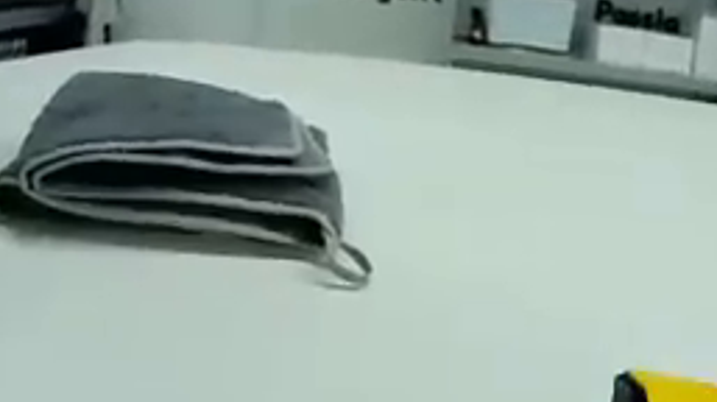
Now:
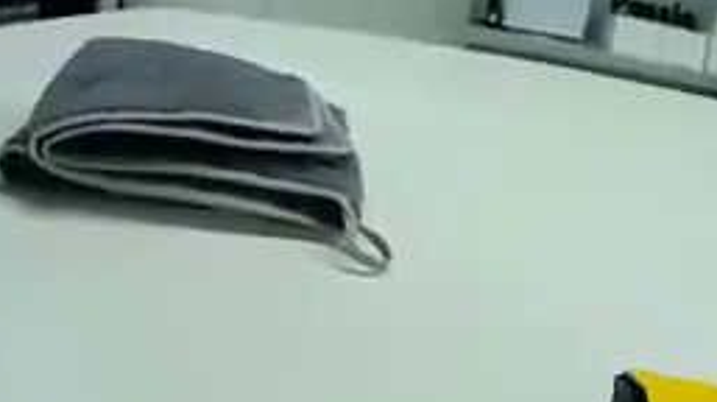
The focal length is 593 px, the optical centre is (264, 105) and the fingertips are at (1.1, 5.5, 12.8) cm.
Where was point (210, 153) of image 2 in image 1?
[194, 179]
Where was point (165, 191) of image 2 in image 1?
[152, 217]
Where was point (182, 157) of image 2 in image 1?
[168, 184]
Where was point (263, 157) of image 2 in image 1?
[246, 181]
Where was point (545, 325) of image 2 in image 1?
[528, 329]
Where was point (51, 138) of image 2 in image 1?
[41, 169]
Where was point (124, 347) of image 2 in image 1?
[115, 363]
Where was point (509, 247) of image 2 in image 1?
[490, 255]
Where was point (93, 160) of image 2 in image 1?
[82, 190]
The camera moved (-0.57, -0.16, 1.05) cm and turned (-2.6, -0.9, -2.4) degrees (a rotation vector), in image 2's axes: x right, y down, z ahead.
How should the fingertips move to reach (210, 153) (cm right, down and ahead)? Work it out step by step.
Match in image 1: (194, 179)
Lens distortion: small
Corrected for the turn = (194, 179) rotated by (2.6, 0.9, 2.4) degrees = (201, 149)
Disparity in x = 201 - 210 = -9 px, too small to triangulate
Estimated depth ≈ 30.7 cm
Right of the camera = (x - centre x) * depth / focal length = (210 - 264) * 30.7 / 593 = -2.8 cm
Down from the camera = (y - centre y) * depth / focal length = (153 - 105) * 30.7 / 593 = 2.5 cm
From the fingertips = (right, down, depth) - fingertips = (-2.8, 2.5, 30.7) - (1.1, 5.5, 12.8) = (-3.9, -3.0, 17.9) cm
Between the fingers? no
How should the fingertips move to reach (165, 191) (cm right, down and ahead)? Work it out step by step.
Match in image 1: (152, 217)
Lens distortion: small
Corrected for the turn = (152, 217) rotated by (2.6, 0.9, 2.4) degrees = (158, 185)
Disparity in x = 158 - 165 = -7 px, too small to triangulate
Estimated depth ≈ 29.9 cm
Right of the camera = (x - centre x) * depth / focal length = (165 - 264) * 29.9 / 593 = -5.0 cm
Down from the camera = (y - centre y) * depth / focal length = (191 - 105) * 29.9 / 593 = 4.3 cm
From the fingertips = (right, down, depth) - fingertips = (-5.0, 4.3, 29.9) - (1.1, 5.5, 12.8) = (-6.1, -1.2, 17.1) cm
Between the fingers? no
